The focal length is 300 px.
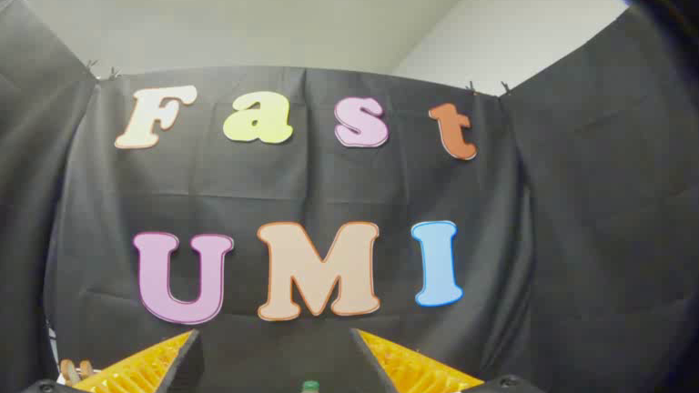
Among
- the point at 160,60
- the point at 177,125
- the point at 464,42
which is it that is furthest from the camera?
the point at 160,60

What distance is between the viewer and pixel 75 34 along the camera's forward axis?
128.2 cm

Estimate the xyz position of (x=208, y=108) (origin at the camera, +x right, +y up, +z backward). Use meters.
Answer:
(-0.466, 0.360, -0.907)

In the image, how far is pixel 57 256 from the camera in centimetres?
57.0

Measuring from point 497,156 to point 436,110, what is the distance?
0.32 metres

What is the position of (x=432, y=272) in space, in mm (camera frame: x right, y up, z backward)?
(260, -253, -853)

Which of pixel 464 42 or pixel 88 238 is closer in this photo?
pixel 88 238

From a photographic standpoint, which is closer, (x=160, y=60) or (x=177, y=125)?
(x=177, y=125)

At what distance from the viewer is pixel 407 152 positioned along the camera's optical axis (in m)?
1.01

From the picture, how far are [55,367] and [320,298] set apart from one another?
946mm

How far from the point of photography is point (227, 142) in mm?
871

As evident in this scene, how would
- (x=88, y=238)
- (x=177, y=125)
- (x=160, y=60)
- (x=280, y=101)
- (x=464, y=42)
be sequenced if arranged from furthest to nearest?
(x=160, y=60), (x=464, y=42), (x=280, y=101), (x=177, y=125), (x=88, y=238)

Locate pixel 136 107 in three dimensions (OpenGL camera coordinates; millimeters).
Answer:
(-753, 402, -850)

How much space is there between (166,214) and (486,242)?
1.01 meters

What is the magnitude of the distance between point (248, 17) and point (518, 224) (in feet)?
7.45

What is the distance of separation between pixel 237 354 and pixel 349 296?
1.170 ft

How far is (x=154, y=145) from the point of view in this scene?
80.6 cm

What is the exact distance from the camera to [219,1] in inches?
62.43

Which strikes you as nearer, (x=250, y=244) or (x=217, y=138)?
(x=250, y=244)

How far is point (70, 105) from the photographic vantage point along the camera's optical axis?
70.5 cm

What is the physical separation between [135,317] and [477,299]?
3.334 ft

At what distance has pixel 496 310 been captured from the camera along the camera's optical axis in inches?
32.94

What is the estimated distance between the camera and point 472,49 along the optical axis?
1507mm
